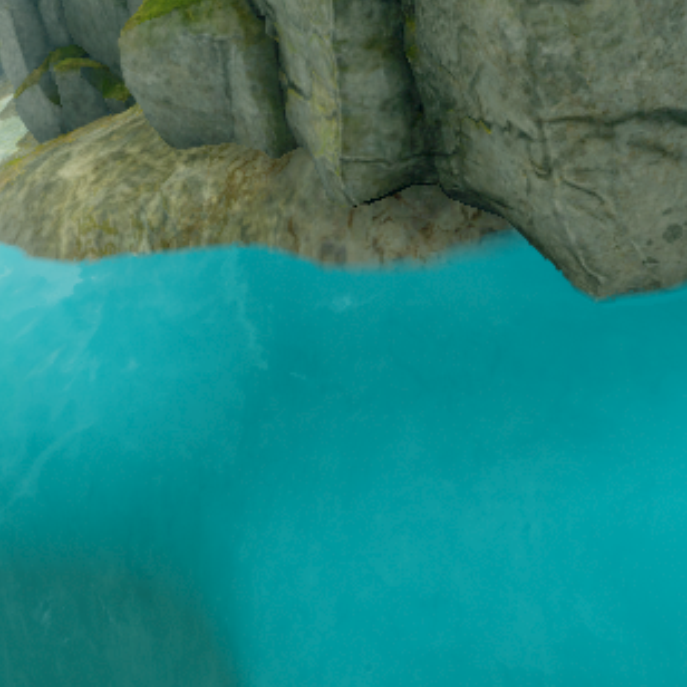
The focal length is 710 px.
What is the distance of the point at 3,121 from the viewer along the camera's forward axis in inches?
924

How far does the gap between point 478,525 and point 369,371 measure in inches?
106

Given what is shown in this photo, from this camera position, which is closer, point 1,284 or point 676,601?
point 676,601

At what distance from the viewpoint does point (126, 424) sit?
518 inches

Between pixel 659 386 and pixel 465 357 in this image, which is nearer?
pixel 659 386

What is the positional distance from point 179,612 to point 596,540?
7.55 metres

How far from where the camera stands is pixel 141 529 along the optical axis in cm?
1297

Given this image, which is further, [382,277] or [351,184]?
[382,277]

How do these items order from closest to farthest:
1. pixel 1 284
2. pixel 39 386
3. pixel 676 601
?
pixel 676 601 → pixel 39 386 → pixel 1 284

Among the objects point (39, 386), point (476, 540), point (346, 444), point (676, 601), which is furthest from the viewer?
point (39, 386)

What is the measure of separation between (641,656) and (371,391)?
14.1 feet

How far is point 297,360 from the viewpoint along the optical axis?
11.5m

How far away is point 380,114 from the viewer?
9.27 m

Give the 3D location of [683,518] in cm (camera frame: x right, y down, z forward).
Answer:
(329, 167, 775)

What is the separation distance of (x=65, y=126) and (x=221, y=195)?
27.9ft

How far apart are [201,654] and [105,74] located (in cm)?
1375

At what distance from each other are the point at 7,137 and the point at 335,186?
16290mm

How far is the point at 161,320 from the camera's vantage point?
13009mm

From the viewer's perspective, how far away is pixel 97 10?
54.5 feet

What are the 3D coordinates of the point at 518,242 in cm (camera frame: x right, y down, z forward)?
(235, -146, 1013)

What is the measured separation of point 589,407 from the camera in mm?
8942

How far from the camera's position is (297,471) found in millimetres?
10938

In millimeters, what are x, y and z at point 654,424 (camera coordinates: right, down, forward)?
(3400, 844, 8598)
